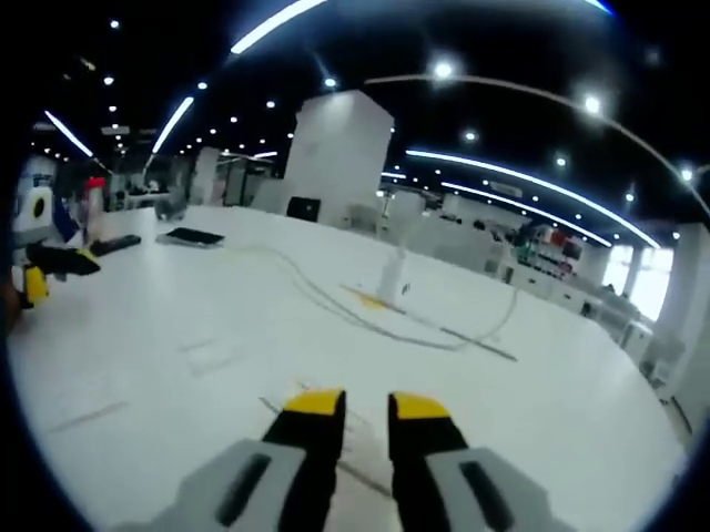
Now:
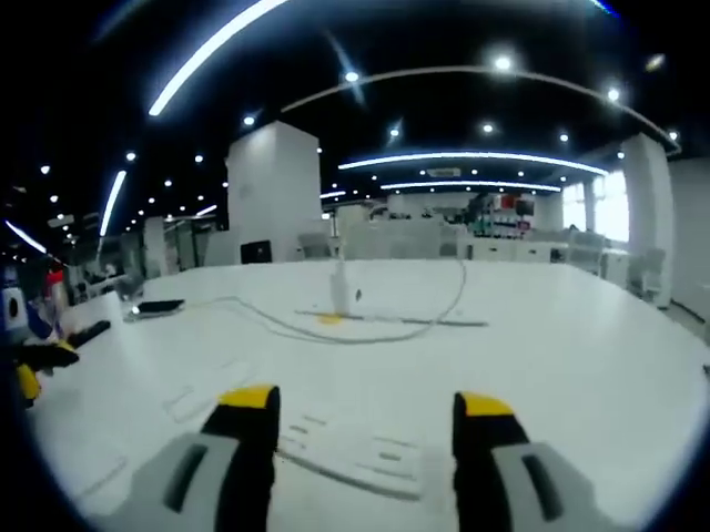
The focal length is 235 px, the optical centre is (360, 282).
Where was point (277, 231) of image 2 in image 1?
[331, 194]
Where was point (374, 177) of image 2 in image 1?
[438, 172]
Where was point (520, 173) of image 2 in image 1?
[578, 216]
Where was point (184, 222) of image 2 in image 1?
[240, 159]
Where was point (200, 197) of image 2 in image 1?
[262, 141]
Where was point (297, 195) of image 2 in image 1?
[359, 166]
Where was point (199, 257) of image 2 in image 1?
[245, 196]
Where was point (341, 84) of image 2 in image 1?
[428, 74]
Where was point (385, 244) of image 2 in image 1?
[434, 242]
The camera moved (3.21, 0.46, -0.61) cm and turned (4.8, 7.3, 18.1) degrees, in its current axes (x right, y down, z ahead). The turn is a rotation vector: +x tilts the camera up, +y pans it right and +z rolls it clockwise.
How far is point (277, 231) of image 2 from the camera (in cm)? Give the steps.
Same point in image 1: (331, 194)
Lens distortion: small
With the camera's turn undone = (331, 194) rotated by (-4.8, -7.3, -18.1) degrees = (278, 231)
Parallax in x = 278 - 277 = 1 px, too small to triangulate
Depth by eye ≈ 287.9 cm
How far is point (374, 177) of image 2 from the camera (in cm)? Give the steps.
Same point in image 1: (438, 172)
Lens distortion: too large to triangulate
Depth by eye ≈ 505.9 cm
